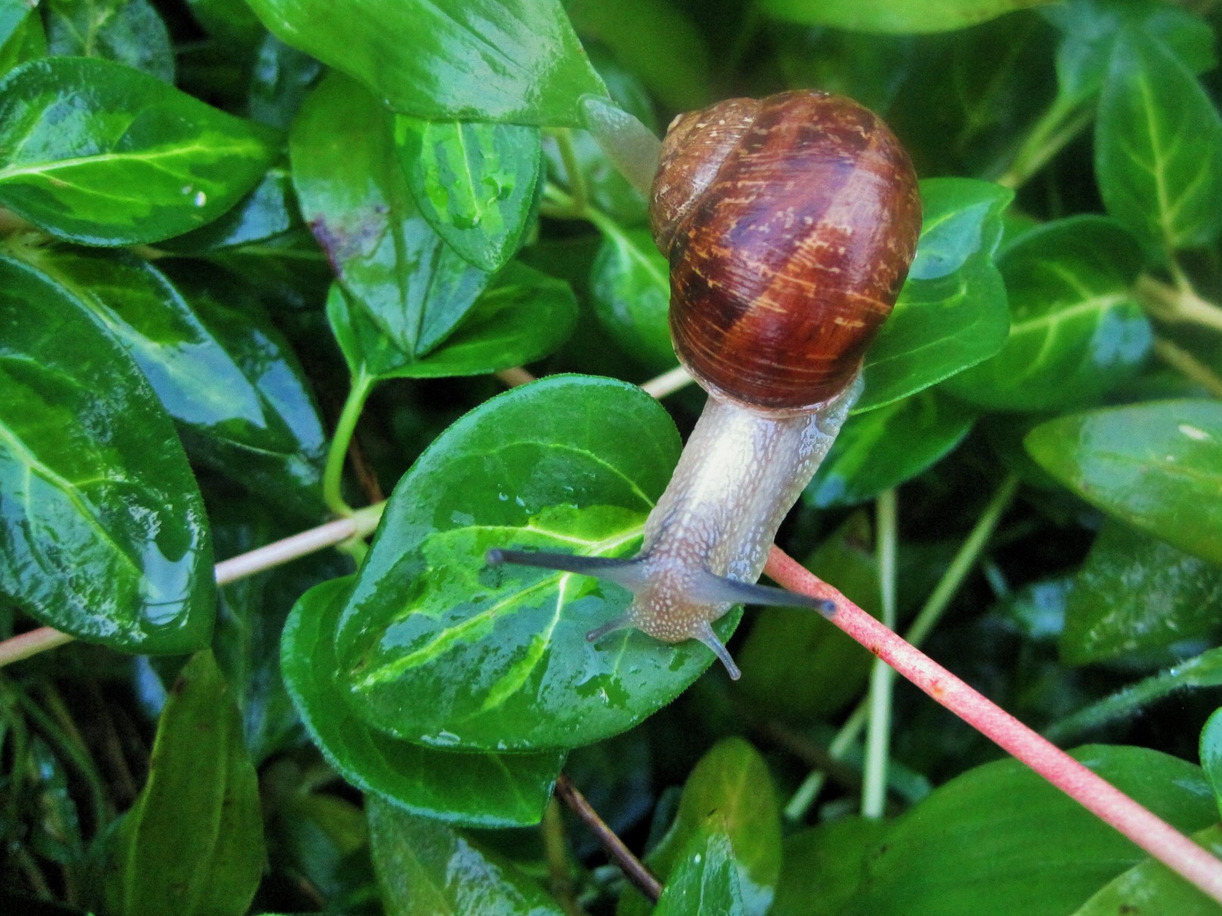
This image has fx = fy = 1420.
**Question:** Of the green leaf at <508, 611> and the thin twig at <882, 669>, which has the smaller depth?
**Answer:** The green leaf.

**Question:** Determine whether the brown snail shell is positioned farther from the camera than the green plant stem at <914, 633>. Write 1 for yes and 0 for no.
**Answer:** 0

**Question:** i need the depth for pixel <115, 674>
Answer in centimeters. A rough figure will do.
**Answer:** Approx. 15 centimeters.

**Question:** What is the distance between the camera and pixel <1199, 428>? Answer in centimeters. A rough figure will do.
**Answer:** Approx. 14 centimeters.

**Question:** I'm trying to figure out if pixel <967, 471> or pixel <1185, 613> is closer to the camera. Which?
**Answer:** Pixel <1185, 613>.

